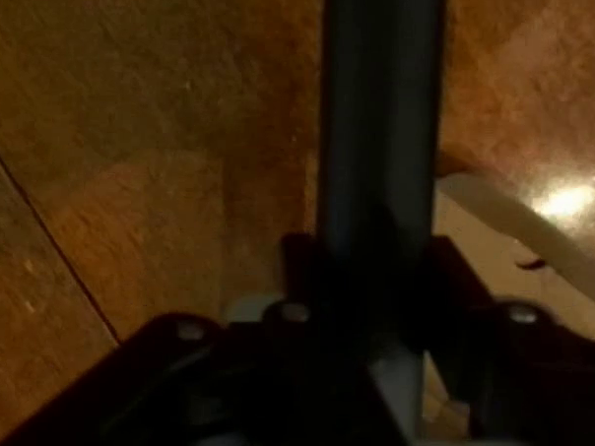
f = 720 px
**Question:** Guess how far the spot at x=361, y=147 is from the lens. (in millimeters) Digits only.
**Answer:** 152

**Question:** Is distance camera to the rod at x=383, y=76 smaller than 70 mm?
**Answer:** no

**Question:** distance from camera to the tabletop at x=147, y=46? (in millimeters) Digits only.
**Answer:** 231

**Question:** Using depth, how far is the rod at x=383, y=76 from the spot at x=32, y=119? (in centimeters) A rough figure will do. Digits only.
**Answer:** 14

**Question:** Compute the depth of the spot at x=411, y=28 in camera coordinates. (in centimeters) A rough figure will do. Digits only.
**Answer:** 15

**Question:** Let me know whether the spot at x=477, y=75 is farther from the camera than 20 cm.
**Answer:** yes

